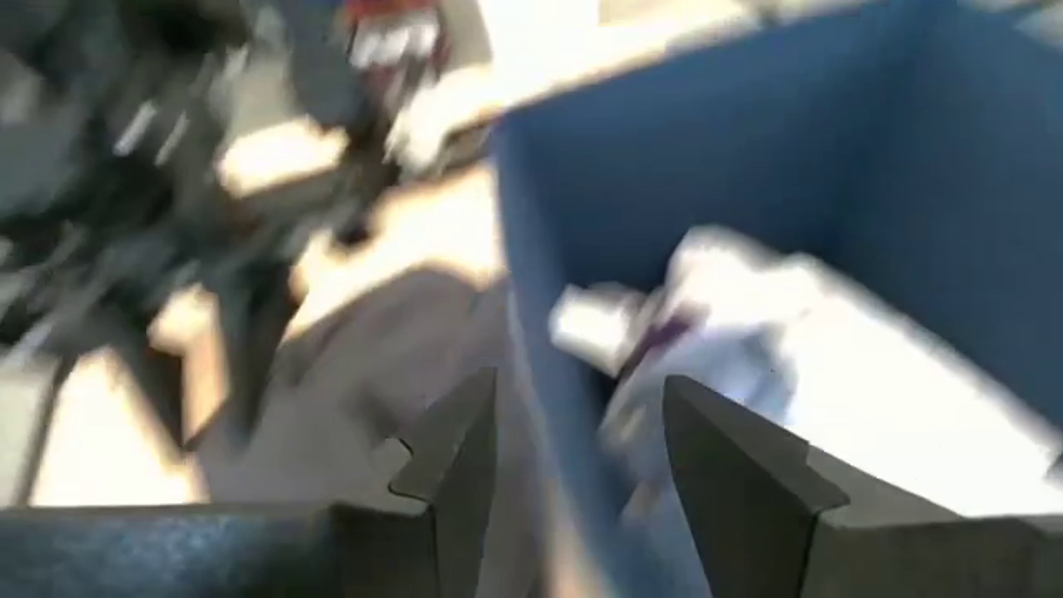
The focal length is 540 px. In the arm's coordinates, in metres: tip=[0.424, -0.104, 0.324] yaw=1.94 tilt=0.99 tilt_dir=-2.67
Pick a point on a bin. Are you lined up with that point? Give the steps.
Bin: at (851, 135)
Going straight down, the gripper lands at: (606, 507)
Offset right in the picture ≈ 0.168 m
Offset up in the picture ≈ 0.232 m
Picture right, in the arm's axes = (cos(yaw), sin(yaw)) = (cos(1.94), sin(1.94)) = (-0.361, 0.933)
Picture up, in the arm's axes = (-sin(yaw), cos(yaw)) = (-0.933, -0.361)
Move = offset right * picture right + offset up * picture up = 0.168 * (-0.361, 0.933) + 0.232 * (-0.933, -0.361) = (-0.277, 0.073) m
Target = tip + move = (0.424, -0.104) + (-0.277, 0.073) = (0.147, -0.031) m
Length of the move = sqrt((-0.277)^2 + 0.073^2) = 0.286 m
Lined up (within 0.02 m)? 0.286 >= 0.02, so no
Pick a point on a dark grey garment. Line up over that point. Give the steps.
Dark grey garment: at (389, 354)
Going straight down, the gripper lands at: (606, 507)
Offset right in the picture ≈ -0.166 m
Offset up in the picture ≈ 0.165 m
Picture right, in the arm's axes = (cos(yaw), sin(yaw)) = (cos(1.94), sin(1.94)) = (-0.361, 0.933)
Picture up, in the arm's axes = (-sin(yaw), cos(yaw)) = (-0.933, -0.361)
Move = offset right * picture right + offset up * picture up = -0.166 * (-0.361, 0.933) + 0.165 * (-0.933, -0.361) = (-0.094, -0.214) m
Target = tip + move = (0.424, -0.104) + (-0.094, -0.214) = (0.330, -0.318) m
Length of the move = sqrt((-0.094)^2 + (-0.214)^2) = 0.234 m
Lined up already (within 0.02 m)? 0.234 >= 0.02, so no
